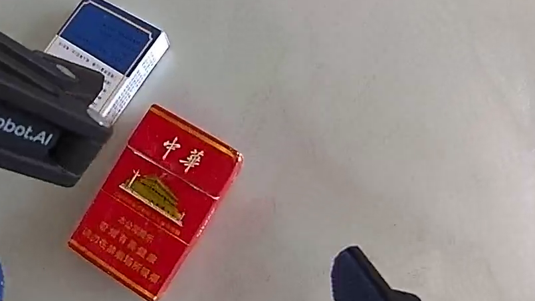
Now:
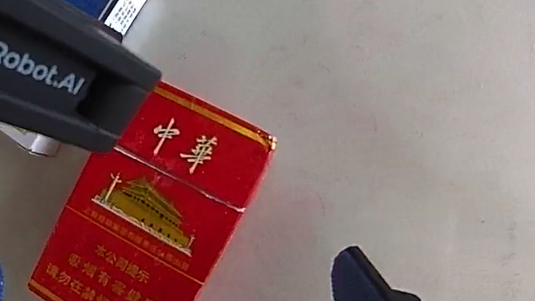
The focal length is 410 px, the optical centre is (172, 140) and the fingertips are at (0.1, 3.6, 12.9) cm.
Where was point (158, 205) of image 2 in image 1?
[163, 192]
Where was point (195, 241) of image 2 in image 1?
[185, 216]
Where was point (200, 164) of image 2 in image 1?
[191, 167]
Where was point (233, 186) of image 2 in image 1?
[212, 183]
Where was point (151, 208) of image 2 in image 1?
[158, 193]
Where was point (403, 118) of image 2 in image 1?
[339, 149]
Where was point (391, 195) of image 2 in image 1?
[325, 202]
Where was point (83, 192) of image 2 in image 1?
[113, 181]
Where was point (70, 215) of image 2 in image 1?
[103, 195]
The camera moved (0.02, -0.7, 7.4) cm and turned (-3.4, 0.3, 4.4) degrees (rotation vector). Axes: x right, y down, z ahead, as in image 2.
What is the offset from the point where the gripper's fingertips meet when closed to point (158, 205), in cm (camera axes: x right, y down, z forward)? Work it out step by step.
Match in image 1: (163, 192)
Lens distortion: small
Corrected for the turn = (163, 192) rotated by (3.4, -0.3, -4.4) degrees = (164, 168)
Shift in y = 168 - 205 = -37 px
Pixels from centre = 168 - 140 = 28 px
Depth = (focal length * move down - pixels from centre * move ahead) / shift = (410 * (-0.7) - 28 * 7.4) / (-37) = (-287 - 207.2) / (-37) = -494.2 / (-37) = 13.4 cm
Right of the camera = (x - centre x) * depth / focal length = (158 - 172) * 13.4 / 410 = -0.5 cm
Down from the camera = (y - centre y) * depth / focal length = (205 - 140) * 13.4 / 410 = 2.1 cm
Offset = (right, down, depth) - fingertips = (-0.5, 2.1, 13.4) - (0.1, 3.6, 12.9) = (-0.6, -1.5, 0.5) cm
Between the fingers? maybe
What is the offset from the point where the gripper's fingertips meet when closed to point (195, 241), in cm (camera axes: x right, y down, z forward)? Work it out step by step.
Match in image 1: (185, 216)
Lens distortion: small
Corrected for the turn = (185, 216) rotated by (3.4, -0.3, -4.4) degrees = (188, 190)
Shift in y = 190 - 241 = -51 px
Pixels from centre = 190 - 140 = 50 px
Depth = (focal length * move down - pixels from centre * move ahead) / shift = (410 * (-0.7) - 50 * 7.4) / (-51) = (-287 - 370) / (-51) = -657 / (-51) = 12.9 cm
Right of the camera = (x - centre x) * depth / focal length = (195 - 172) * 12.9 / 410 = 0.7 cm
Down from the camera = (y - centre y) * depth / focal length = (241 - 140) * 12.9 / 410 = 3.2 cm
Offset = (right, down, depth) - fingertips = (0.7, 3.2, 12.9) - (0.1, 3.6, 12.9) = (0.6, -0.4, 0.0) cm
Between the fingers? yes
